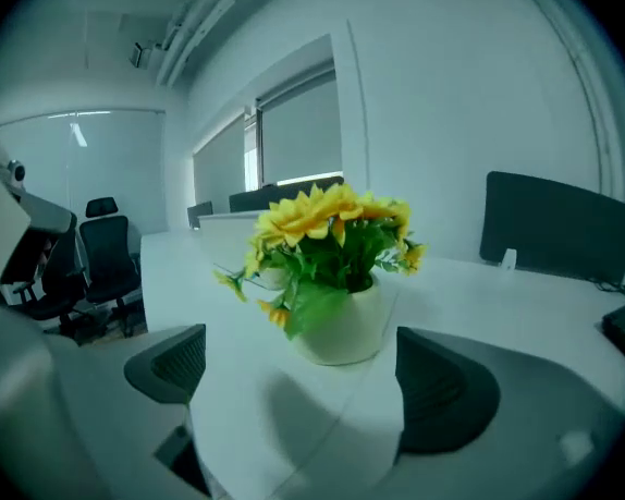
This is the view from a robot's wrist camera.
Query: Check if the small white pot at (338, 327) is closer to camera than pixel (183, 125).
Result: yes
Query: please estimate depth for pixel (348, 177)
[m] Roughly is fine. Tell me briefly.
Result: Approximately 0.59m.
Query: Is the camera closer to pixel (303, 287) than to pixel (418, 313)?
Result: yes
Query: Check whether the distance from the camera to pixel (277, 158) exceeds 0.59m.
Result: yes
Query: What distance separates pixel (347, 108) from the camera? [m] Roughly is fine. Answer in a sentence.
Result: I'd say 0.52m.
